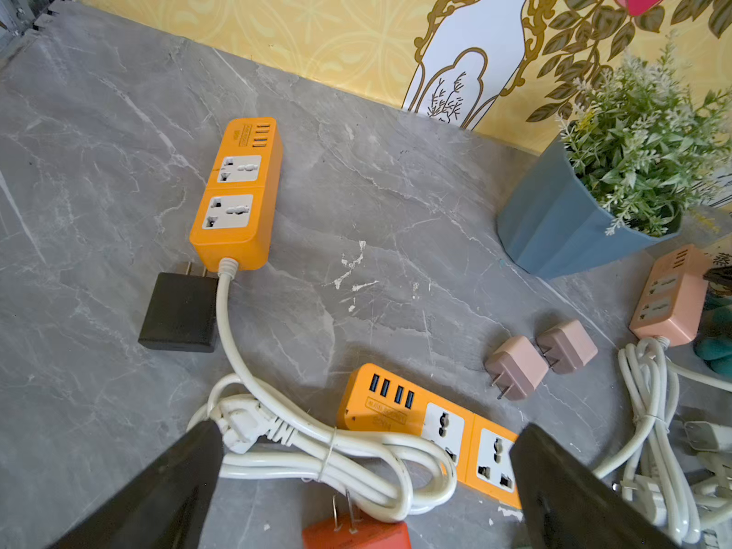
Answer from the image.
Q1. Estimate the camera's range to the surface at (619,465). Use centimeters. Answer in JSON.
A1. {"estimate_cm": 31.4}

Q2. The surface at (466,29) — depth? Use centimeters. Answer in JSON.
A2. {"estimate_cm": 37.0}

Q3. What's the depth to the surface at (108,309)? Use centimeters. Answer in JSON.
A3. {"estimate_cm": 23.8}

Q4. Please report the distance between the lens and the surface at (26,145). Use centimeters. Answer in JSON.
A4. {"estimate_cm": 26.6}

